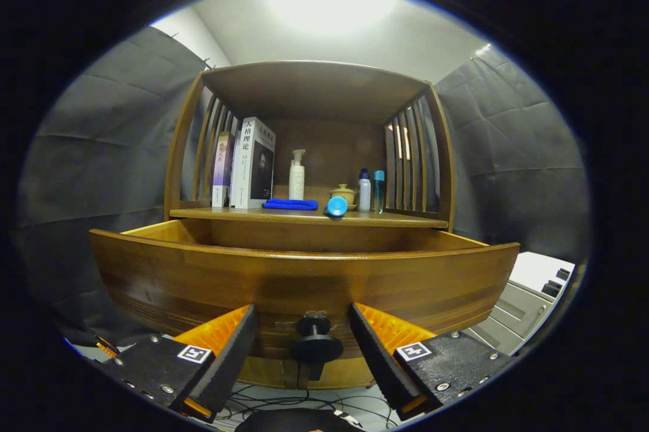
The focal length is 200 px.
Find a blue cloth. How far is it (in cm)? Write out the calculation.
Position in the image: (289, 204)
Edge pixels: (264, 203), (318, 205)
Size in pixels = sqrt((318 - 264)**2 + (205 - 203)**2) = 54 px
Physical size ~ 14.2 cm
Depth = focal length * physical size / size in pixels = 200 * 14.2 / 54 = 52.6 cm
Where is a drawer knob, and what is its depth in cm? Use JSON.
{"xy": [316, 339], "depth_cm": 10.7}
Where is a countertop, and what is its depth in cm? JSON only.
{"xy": [248, 213], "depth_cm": 31.3}
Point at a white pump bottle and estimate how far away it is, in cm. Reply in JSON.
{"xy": [297, 174], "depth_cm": 54.5}
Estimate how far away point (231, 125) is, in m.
0.533
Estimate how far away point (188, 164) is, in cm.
78.2
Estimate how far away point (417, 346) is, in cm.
6.3
